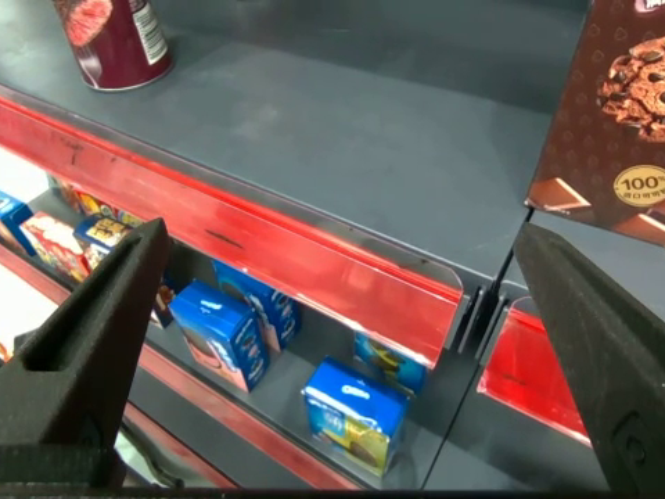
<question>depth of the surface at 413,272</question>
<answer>20.5 centimeters, roughly.</answer>
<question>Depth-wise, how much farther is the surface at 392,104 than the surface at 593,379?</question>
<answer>Looks like 19.8 centimeters.</answer>
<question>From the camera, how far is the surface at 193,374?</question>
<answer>Maybe 60.9 centimeters.</answer>
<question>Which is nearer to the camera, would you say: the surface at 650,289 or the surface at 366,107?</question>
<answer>The surface at 650,289 is nearer.</answer>
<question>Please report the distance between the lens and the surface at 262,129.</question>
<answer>The camera is 27.8 centimeters from the surface at 262,129.</answer>
